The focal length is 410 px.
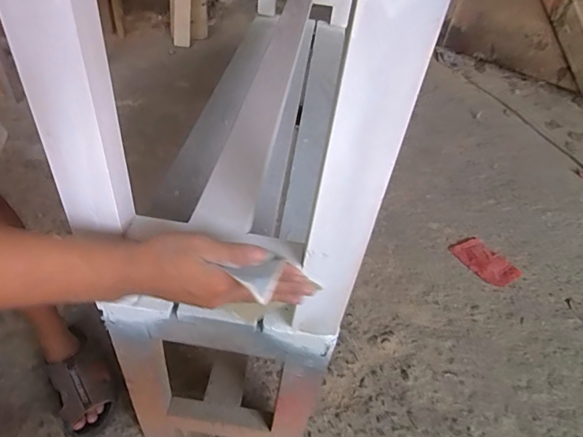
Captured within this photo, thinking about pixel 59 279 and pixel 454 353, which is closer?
pixel 59 279

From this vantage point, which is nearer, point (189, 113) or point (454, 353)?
point (454, 353)

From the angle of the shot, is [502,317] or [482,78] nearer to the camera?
[502,317]

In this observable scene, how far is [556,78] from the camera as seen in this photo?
236.1 cm

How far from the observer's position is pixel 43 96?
32.0 centimetres

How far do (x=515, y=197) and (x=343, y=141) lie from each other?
1.500 meters

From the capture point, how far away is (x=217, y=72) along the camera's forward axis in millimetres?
2331

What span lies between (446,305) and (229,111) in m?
0.781

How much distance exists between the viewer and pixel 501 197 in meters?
1.578

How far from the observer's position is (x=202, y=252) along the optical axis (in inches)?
14.25

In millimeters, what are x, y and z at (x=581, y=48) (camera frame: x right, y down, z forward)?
(1536, -901, 2226)

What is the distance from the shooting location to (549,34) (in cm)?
231.9

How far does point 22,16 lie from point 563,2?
106.58 inches

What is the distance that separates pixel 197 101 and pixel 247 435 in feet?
5.866

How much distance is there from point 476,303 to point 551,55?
1890 millimetres

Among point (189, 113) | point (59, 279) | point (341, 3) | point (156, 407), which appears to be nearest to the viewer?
point (59, 279)

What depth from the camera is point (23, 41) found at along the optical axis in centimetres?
29.1

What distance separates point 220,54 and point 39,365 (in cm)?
203.7

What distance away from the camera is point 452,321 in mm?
1116

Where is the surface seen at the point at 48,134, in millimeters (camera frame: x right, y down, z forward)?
(-206, -71, 344)

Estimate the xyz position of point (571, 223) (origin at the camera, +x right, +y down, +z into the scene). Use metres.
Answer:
(0.998, 0.018, 1.496)

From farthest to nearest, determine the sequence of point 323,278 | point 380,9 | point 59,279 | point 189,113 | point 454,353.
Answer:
1. point 189,113
2. point 454,353
3. point 323,278
4. point 59,279
5. point 380,9

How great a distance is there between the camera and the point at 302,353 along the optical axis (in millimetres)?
532
